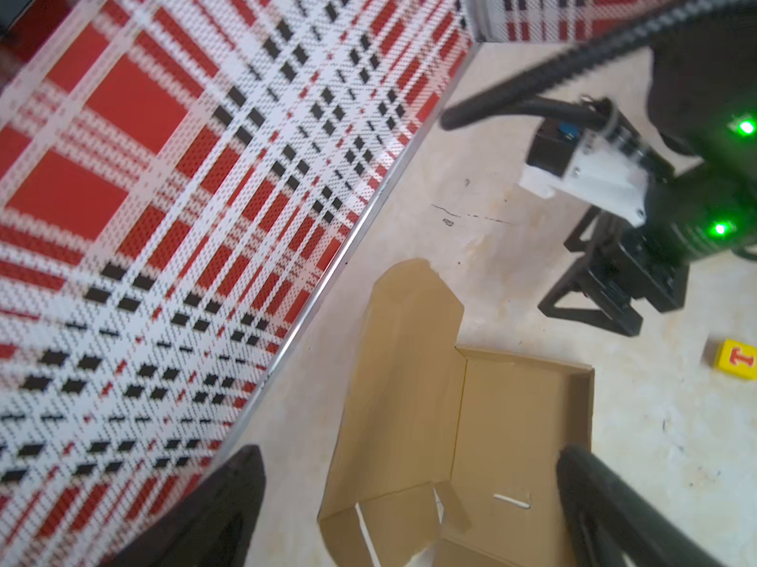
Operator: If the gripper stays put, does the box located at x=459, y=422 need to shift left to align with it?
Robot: Yes
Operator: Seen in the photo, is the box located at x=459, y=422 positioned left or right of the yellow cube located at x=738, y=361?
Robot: Left
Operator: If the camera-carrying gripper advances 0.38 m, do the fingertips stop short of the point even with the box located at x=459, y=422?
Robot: No
